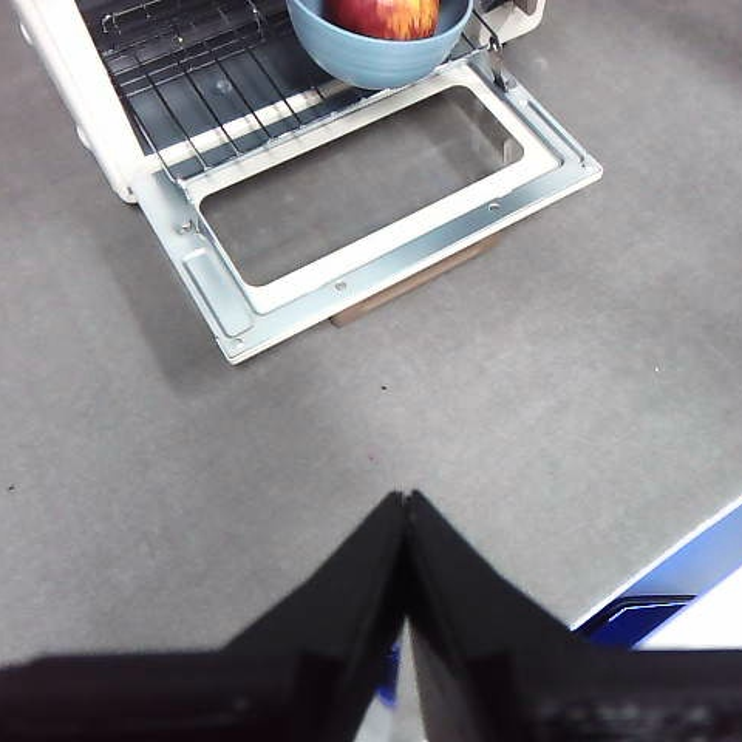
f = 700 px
Tell me how to nudge the arm so it's aiming right at the bowl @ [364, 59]. [inches] No need to be exact. Tell me briefly.
You'd go 1 inch to the left and 4 inches up.
If the end effector travels 10 inches straight along where it's pointed, does it stop short of the bowl?
yes
